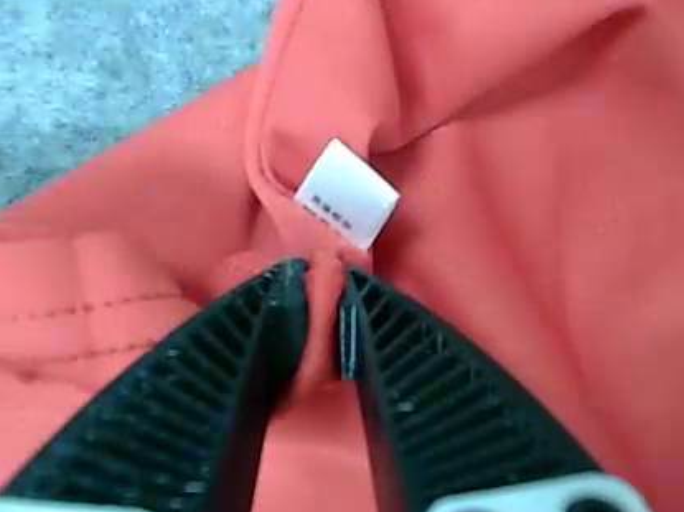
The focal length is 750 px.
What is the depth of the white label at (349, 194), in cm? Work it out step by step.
True size ≈ 1.3 cm
Edge pixels: (328, 222), (371, 167)
Apparent size = √((371 − 328)² + (222 − 167)²) = 70 px
Distance = focal length × true size ÷ apparent size = 750 × 1.3 ÷ 70 = 13.9 cm
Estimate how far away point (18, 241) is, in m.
0.13
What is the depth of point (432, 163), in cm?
14.0
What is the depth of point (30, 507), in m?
0.07
